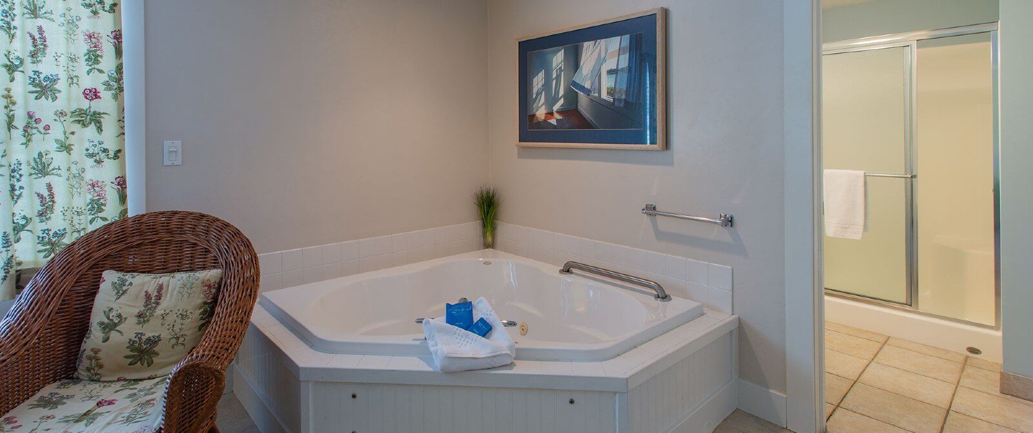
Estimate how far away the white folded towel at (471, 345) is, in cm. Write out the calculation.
Edge pixels: (431, 359), (514, 342)
Physical span: about 28.0 cm
Span in the image = sqrt((514 - 431)^2 + (359 - 342)^2) = 85 px
Focal length: about 570 px
Distance = focal length * physical span / span in the image = 570 * 28.0 / 85 = 187.8 cm
